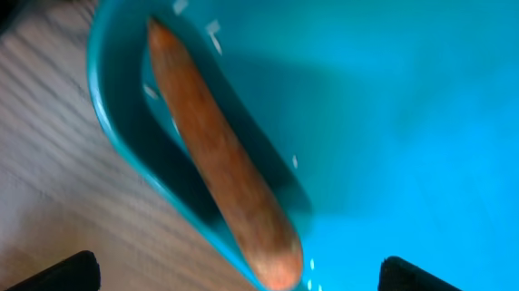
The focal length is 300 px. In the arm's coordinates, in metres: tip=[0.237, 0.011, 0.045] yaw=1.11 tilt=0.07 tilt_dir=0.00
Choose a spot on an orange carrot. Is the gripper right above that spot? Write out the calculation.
Orange carrot: at (259, 223)
Going straight down, the gripper lands at: (236, 211)
Offset right in the picture ≈ 0.009 m
Offset up in the picture ≈ -0.005 m
Picture right, in the arm's axes = (cos(yaw), sin(yaw)) = (cos(1.11), sin(1.11)) = (0.445, 0.896)
Picture up, in the arm's axes = (-sin(yaw), cos(yaw)) = (-0.896, 0.445)
Move = offset right × picture right + offset up × picture up = 0.009 × (0.445, 0.896) + (-0.005) × (-0.896, 0.445) = (0.008, 0.006) m
New position = tip + move = (0.237, 0.011) + (0.008, 0.006) = (0.245, 0.017) m
Length of the move = √(0.008² + 0.006²) = 0.010 m
Lined up (within 0.02 m)? 0.010 < 0.02, so yes
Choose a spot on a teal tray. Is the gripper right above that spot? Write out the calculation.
Teal tray: at (371, 90)
Going straight down, the gripper lands at: (236, 211)
Offset right in the picture ≈ 0.055 m
Offset up in the picture ≈ 0.044 m
Picture right, in the arm's axes = (cos(yaw), sin(yaw)) = (cos(1.11), sin(1.11)) = (0.445, 0.896)
Picture up, in the arm's axes = (-sin(yaw), cos(yaw)) = (-0.896, 0.445)
Move = offset right × picture right + offset up × picture up = 0.055 × (0.445, 0.896) + 0.044 × (-0.896, 0.445) = (-0.015, 0.069) m
New position = tip + move = (0.237, 0.011) + (-0.015, 0.069) = (0.222, 0.080) m
Length of the move = √((-0.015)² + 0.069²) = 0.071 m
Lined up (within 0.02 m)? 0.071 ≥ 0.02, so no
